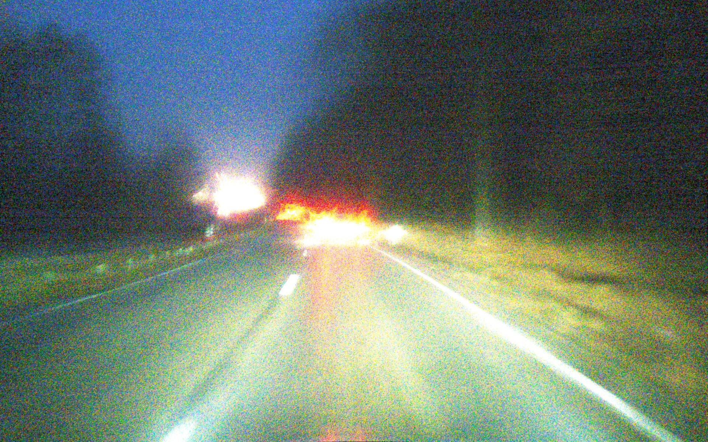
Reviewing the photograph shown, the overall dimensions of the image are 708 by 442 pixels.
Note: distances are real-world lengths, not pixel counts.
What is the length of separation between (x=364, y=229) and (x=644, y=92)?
14428 millimetres

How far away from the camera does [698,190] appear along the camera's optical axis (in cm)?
1163

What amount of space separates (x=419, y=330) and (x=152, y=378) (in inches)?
152

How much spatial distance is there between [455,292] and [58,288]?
8.37m

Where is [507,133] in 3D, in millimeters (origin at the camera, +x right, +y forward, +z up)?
(5891, 23738, 3213)

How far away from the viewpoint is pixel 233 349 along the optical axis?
7.25 meters

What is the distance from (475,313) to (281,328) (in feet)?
11.9

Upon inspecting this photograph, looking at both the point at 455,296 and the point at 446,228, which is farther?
the point at 446,228

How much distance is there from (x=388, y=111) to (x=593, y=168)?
2306 cm

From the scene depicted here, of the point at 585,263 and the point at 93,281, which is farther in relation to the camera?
the point at 585,263

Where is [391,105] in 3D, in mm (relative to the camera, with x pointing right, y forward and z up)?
(2074, 38419, 6917)

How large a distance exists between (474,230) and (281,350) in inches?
740

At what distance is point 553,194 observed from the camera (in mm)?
19674

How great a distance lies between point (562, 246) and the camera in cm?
1827

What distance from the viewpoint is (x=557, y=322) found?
8.10m

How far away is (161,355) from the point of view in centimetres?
679

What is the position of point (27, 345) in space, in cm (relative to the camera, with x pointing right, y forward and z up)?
(-408, 732, -150)

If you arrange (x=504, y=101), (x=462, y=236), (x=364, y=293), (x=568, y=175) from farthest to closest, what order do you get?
(x=462, y=236), (x=504, y=101), (x=568, y=175), (x=364, y=293)

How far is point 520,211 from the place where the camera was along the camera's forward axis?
27382 millimetres

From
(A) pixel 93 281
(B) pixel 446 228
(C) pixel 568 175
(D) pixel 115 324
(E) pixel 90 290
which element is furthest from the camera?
(B) pixel 446 228

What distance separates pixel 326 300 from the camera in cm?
1173

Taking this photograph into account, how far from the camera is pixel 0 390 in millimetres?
5461

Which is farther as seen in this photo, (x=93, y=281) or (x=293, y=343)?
(x=93, y=281)
